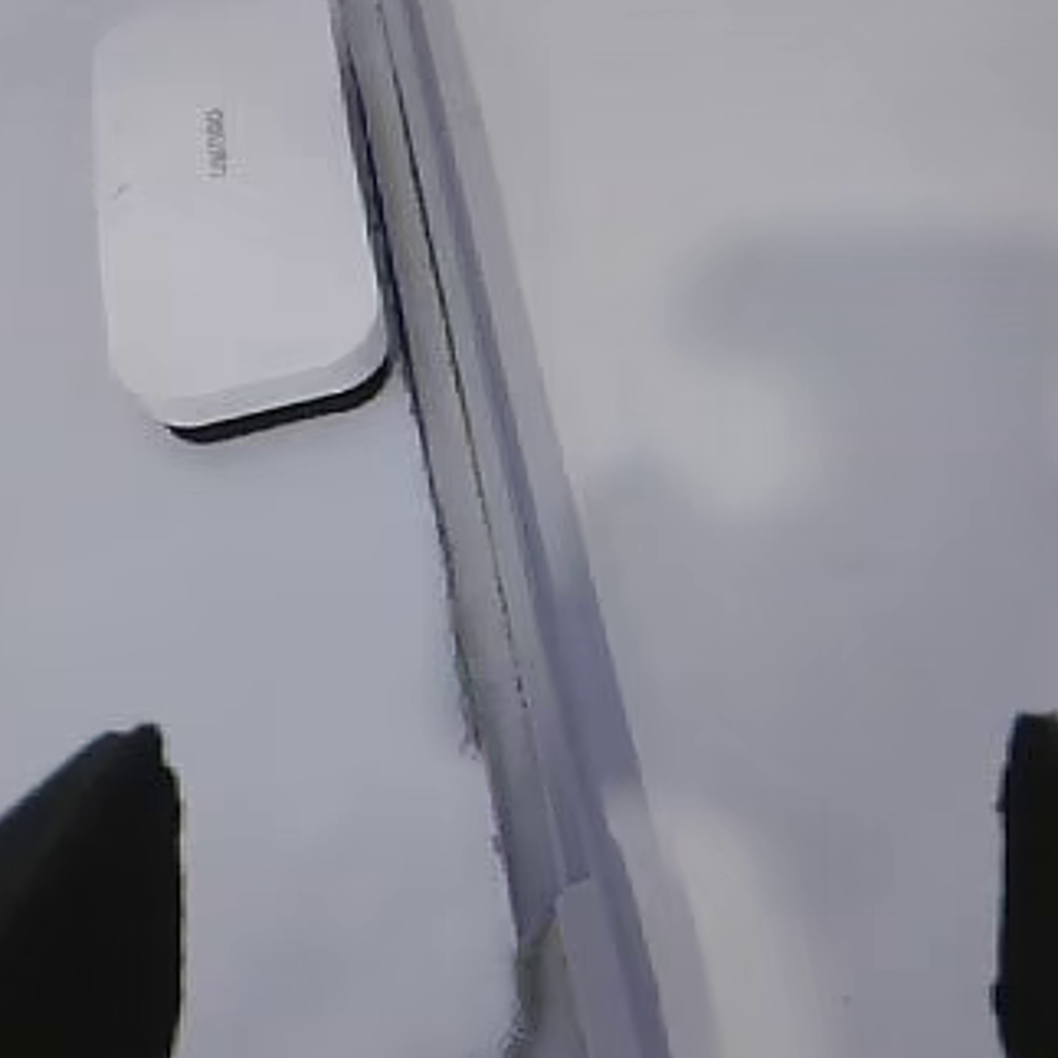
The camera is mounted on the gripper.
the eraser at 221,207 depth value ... 38 centimeters
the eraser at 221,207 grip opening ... 6 centimeters
